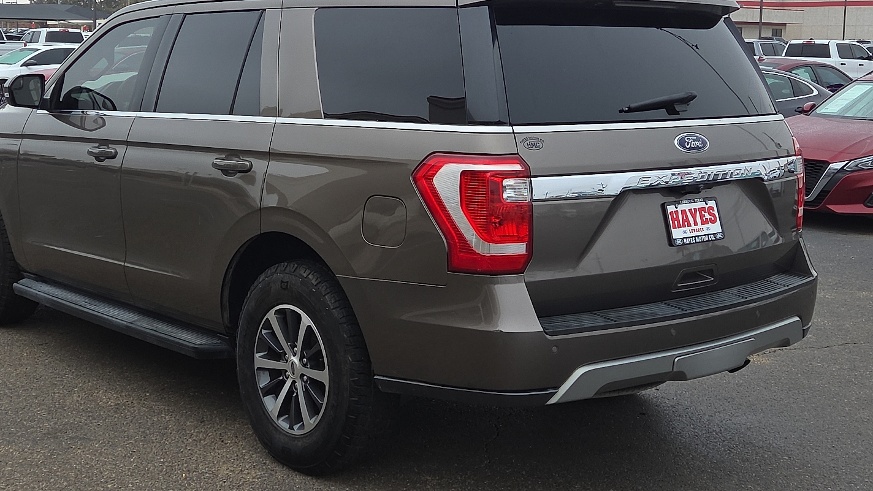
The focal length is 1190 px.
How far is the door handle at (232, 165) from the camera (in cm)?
468.1
